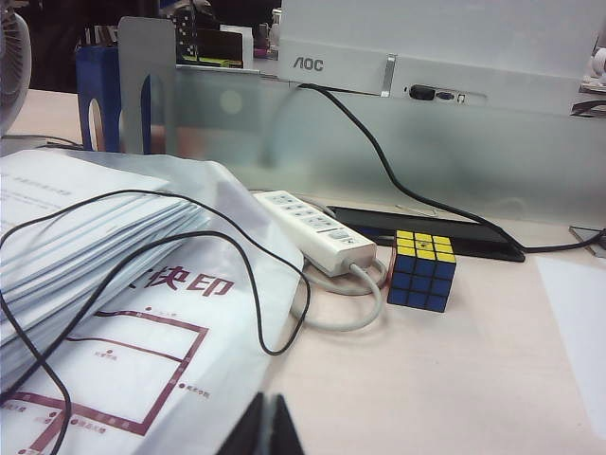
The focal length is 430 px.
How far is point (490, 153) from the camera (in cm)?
65.0
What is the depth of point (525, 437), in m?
0.304
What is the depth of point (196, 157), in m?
0.686
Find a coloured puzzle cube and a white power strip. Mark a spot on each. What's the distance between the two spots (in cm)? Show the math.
Coloured puzzle cube: at (426, 263), depth ~ 41.3 cm
White power strip: at (333, 246), depth ~ 44.6 cm
Gap in the image plane ~ 8.8 cm
Depth gap = 44.6 - 41.3 = 3.3 cm
Total distance = sqrt(gap in the image plane**2 + depth gap**2) = sqrt(8.8**2 + 3.3**2) = 9.4 cm
